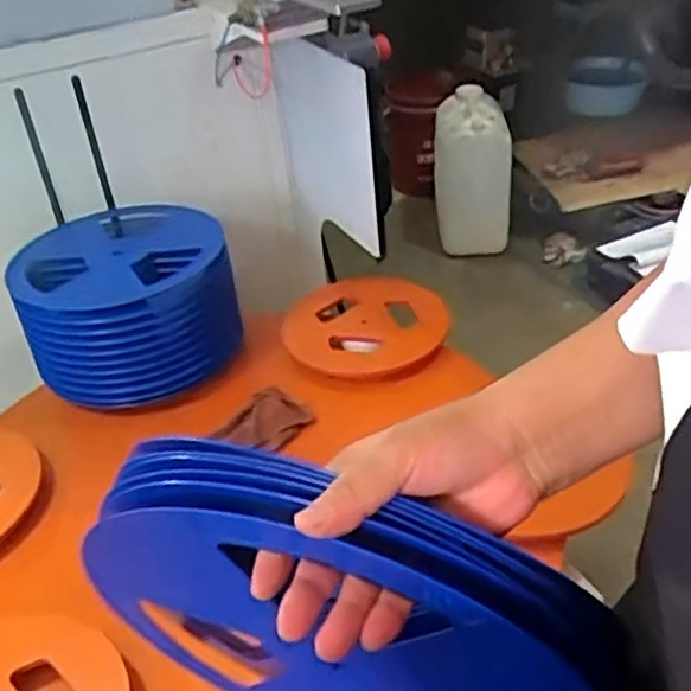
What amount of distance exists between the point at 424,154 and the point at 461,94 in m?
0.335

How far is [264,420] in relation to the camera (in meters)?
1.176

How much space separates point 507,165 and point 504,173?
27 millimetres

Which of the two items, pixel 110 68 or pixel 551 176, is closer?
pixel 110 68

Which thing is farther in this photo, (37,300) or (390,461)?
(37,300)

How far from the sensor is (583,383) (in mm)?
392

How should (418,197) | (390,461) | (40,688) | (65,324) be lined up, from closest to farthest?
(390,461), (40,688), (65,324), (418,197)

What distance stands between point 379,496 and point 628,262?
190.6cm

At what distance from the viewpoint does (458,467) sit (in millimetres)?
366

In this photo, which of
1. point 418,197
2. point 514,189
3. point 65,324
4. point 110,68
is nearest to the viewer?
point 65,324

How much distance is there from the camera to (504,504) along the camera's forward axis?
14.80 inches

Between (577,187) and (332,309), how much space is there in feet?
4.317

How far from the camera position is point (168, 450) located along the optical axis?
42.7 cm

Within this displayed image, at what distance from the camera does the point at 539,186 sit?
7.767ft

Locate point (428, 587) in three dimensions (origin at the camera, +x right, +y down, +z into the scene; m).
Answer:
(0.037, 0.108, 0.362)

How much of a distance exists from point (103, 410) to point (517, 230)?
1.518m

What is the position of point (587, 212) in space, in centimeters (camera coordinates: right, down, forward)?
(73.7, -40.5, 243.6)

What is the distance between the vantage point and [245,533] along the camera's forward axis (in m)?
0.384

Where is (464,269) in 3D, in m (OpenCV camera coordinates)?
(0.359, -0.229, 2.432)

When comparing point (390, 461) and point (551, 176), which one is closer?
point (390, 461)

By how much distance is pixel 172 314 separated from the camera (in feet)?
3.912

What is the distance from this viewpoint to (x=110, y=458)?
1.270 meters

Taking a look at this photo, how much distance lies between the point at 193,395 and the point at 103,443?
156 mm
